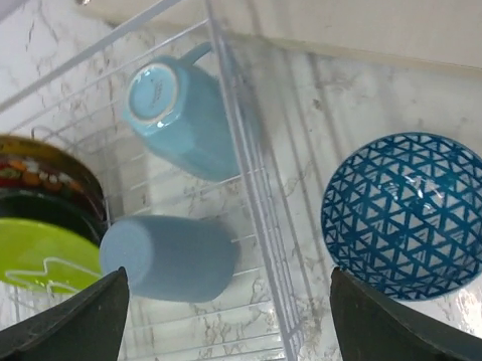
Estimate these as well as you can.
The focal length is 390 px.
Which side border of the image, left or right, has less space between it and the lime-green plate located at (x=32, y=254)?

left

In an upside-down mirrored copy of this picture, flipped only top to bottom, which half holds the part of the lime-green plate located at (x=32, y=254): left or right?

left

